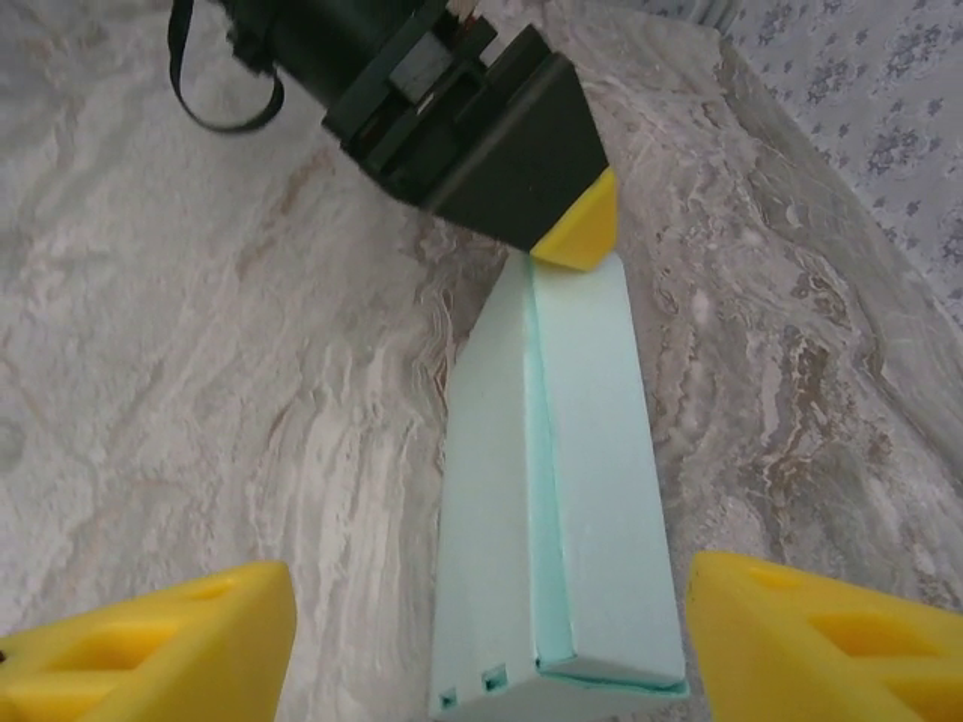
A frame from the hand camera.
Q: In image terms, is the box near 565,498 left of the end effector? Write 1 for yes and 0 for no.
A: 0
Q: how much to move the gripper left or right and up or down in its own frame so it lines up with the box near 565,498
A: It's 2.1 centimeters right and 2.6 centimeters down.
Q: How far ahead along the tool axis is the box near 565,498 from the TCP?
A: Close to 5.5 centimeters.
